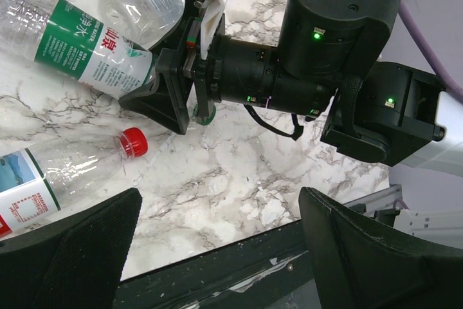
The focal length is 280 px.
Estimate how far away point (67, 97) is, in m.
0.293
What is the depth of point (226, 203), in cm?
42.1
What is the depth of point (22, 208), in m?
0.220
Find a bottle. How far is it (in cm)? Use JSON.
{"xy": [17, 188], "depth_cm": 21.6}
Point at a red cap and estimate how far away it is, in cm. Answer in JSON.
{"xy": [132, 138], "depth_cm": 29.1}
